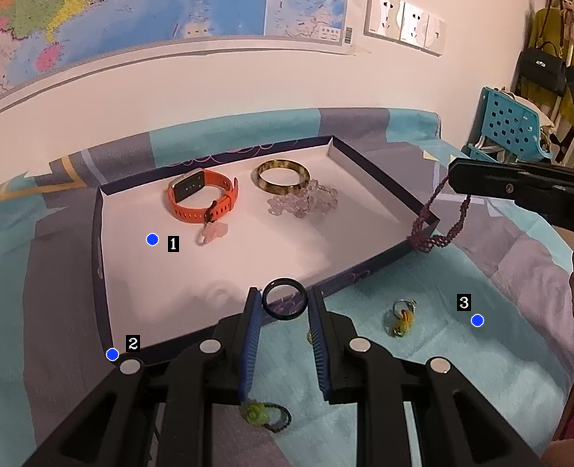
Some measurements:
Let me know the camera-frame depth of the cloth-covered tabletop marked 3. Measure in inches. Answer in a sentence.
The camera sees the cloth-covered tabletop marked 3 at a depth of 7.4 inches.
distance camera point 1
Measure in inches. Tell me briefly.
The camera sees point 1 at a depth of 8.6 inches.
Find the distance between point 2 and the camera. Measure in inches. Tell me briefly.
In camera coordinates, point 2 has a depth of 4.8 inches.
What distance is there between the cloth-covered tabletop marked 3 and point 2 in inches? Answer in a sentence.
In the real scene, the cloth-covered tabletop marked 3 and point 2 are separated by 11.2 inches, point to point.
